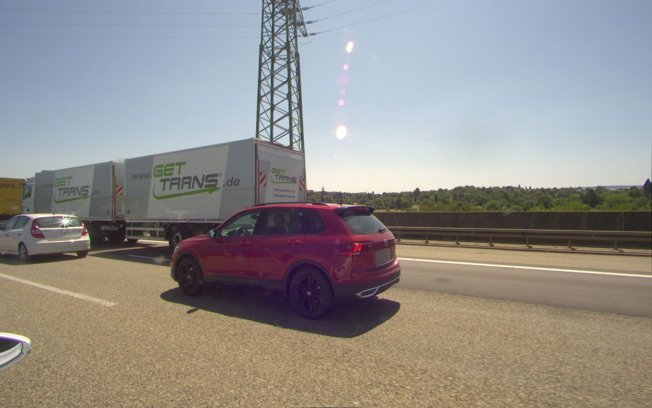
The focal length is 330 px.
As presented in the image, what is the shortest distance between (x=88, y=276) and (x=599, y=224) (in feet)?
55.3

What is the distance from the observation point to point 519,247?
43.2 feet

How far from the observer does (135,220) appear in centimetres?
1355

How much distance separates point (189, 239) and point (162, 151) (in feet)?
24.2

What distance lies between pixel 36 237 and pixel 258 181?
23.6 ft

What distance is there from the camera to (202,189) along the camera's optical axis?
11.4 metres

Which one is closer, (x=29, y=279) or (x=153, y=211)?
(x=29, y=279)

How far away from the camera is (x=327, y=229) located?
4793 millimetres

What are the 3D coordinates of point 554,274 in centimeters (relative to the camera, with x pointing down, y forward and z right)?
(150, 809, 554)

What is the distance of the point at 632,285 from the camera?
270 inches

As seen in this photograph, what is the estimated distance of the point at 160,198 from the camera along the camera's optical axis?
41.3 feet

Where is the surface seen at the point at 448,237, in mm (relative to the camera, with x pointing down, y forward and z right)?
(1239, 15584, 5725)

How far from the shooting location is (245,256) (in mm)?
5318

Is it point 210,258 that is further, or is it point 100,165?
point 100,165

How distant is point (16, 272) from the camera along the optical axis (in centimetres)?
854

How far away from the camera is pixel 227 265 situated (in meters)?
5.52

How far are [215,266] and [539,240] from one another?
1332cm

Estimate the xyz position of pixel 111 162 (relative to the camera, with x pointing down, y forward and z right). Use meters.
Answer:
(-2.02, 14.57, -9.39)

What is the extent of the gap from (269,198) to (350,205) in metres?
5.71

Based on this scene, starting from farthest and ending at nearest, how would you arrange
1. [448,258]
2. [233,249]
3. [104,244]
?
[104,244]
[448,258]
[233,249]

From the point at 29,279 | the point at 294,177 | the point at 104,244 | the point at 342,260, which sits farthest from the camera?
the point at 104,244

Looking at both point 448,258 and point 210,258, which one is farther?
point 448,258

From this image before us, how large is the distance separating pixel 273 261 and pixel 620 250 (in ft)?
42.5
